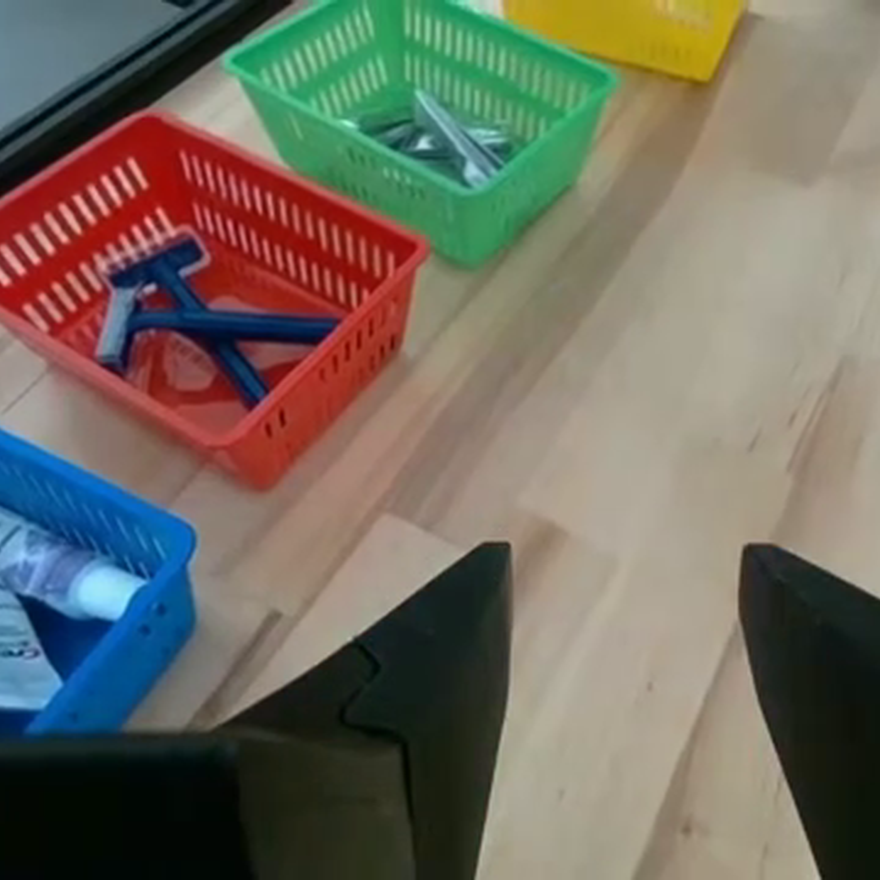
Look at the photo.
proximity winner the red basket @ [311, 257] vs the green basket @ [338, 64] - The red basket.
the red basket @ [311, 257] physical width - 0.153 m.
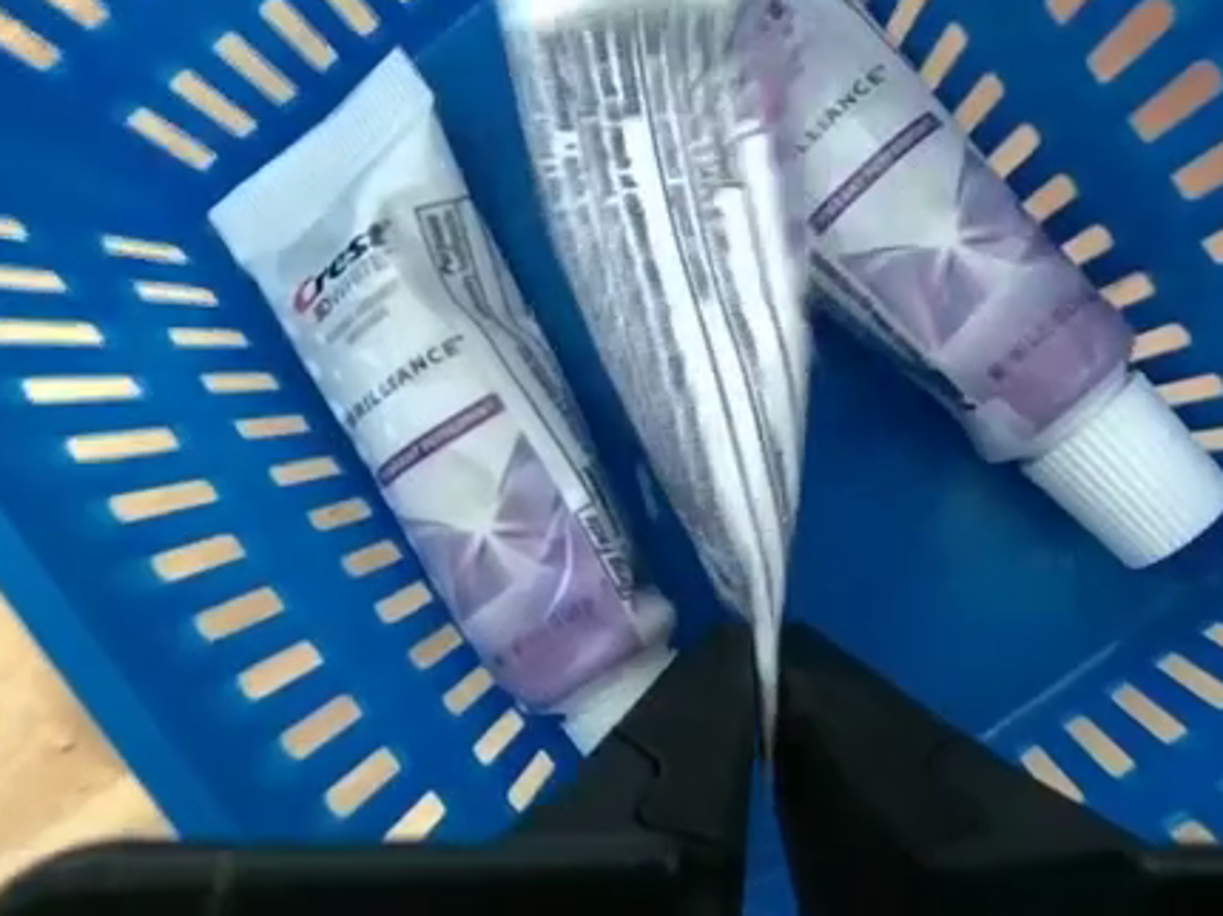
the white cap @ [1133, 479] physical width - 0.015 m.
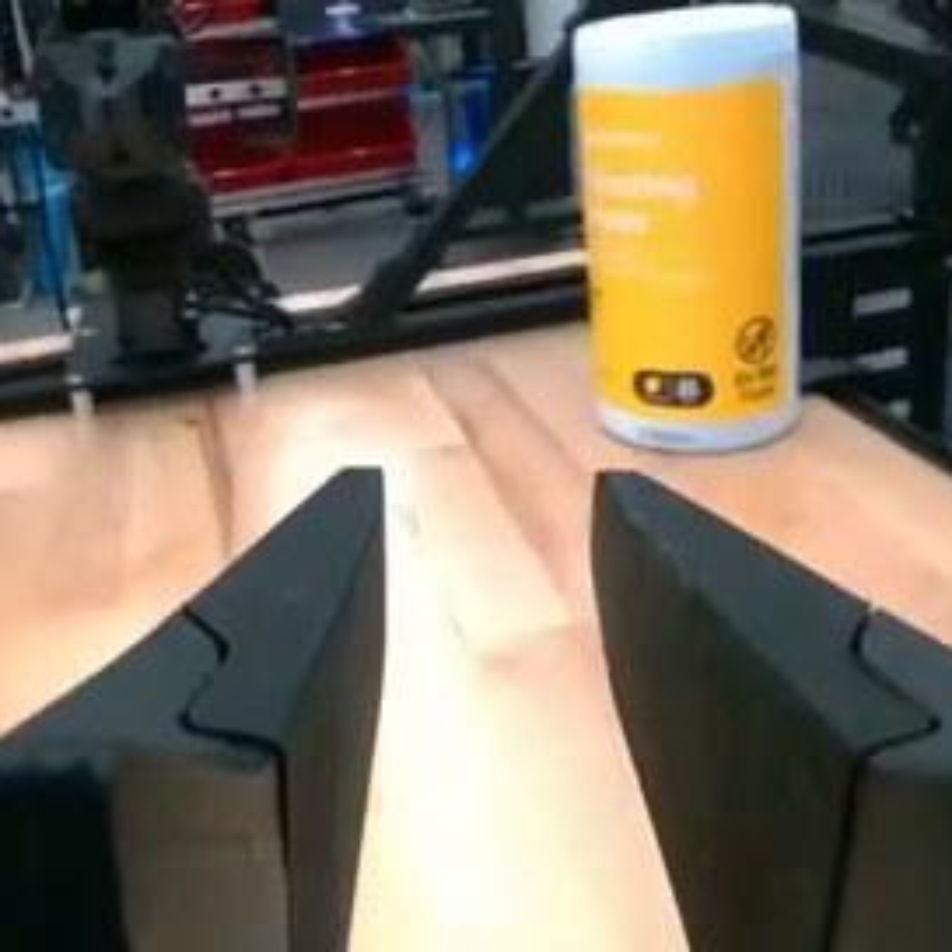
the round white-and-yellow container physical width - 0.099 m.
